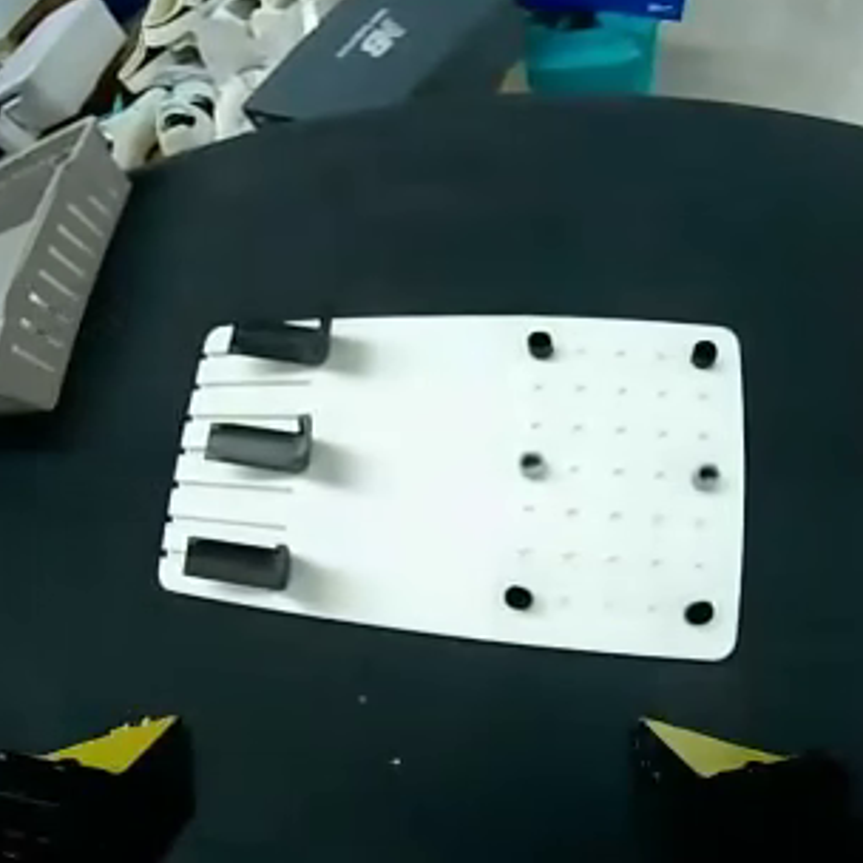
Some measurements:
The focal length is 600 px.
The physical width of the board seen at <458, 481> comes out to 16.0 cm.
